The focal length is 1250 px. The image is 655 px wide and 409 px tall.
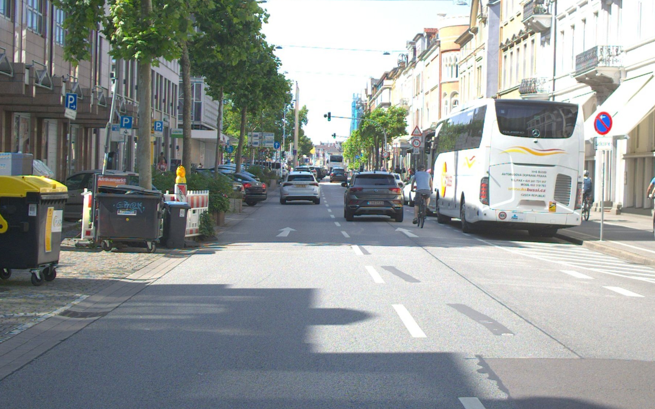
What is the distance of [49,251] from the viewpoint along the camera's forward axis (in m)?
16.7

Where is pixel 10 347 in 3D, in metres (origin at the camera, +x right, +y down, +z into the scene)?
(-2.74, 1.23, 10.80)

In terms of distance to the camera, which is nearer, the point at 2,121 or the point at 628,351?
the point at 628,351

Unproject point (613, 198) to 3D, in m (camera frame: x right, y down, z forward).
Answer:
(11.66, -0.25, 51.06)

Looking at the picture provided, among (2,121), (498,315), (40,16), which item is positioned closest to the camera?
(498,315)

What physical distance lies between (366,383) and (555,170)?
22.1 metres

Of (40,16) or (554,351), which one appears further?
(40,16)

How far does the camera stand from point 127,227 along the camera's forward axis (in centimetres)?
2348

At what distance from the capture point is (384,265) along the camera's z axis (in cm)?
2027

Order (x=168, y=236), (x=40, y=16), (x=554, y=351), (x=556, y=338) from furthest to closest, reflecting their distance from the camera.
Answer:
1. (x=40, y=16)
2. (x=168, y=236)
3. (x=556, y=338)
4. (x=554, y=351)

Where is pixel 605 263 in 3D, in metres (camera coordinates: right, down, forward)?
(5.03, 1.07, 22.67)

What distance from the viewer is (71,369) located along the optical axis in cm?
960

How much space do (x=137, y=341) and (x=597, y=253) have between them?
16736 millimetres

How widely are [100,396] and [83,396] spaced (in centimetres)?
13

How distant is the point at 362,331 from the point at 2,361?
3.48 meters

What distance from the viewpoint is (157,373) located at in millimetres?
9339

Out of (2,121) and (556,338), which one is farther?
(2,121)

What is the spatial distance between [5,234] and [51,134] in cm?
3778

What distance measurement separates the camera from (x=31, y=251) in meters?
16.6

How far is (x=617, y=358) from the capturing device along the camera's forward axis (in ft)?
33.8

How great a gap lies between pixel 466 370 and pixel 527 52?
66.7 m

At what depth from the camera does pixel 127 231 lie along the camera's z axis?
77.0ft

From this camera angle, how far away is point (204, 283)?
17.0 meters
